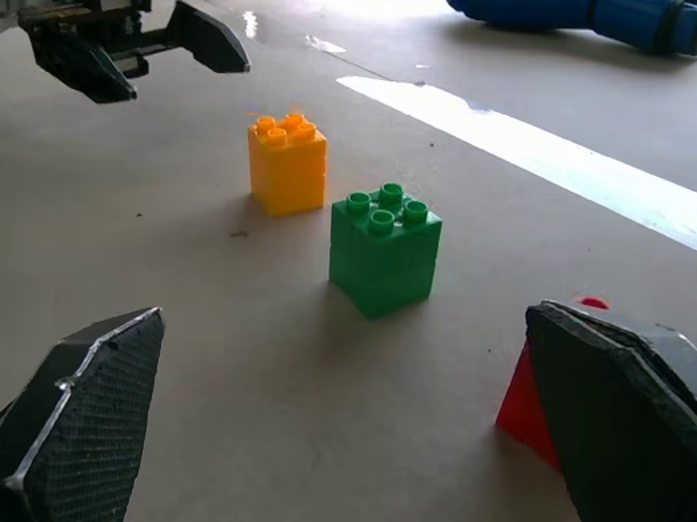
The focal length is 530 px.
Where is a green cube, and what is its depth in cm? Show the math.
Pixel: (385, 233)
Endpoints: (331, 247), (436, 253)
Size in pixels = √((436 - 331)² + (253 - 247)²) = 105 px
True size ≈ 4.0 cm
Depth = focal length · true size / size in pixels = 530 · 4.0 / 105 = 20.2 cm
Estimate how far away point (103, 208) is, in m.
0.26
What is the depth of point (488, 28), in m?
0.56
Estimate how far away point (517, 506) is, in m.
0.14
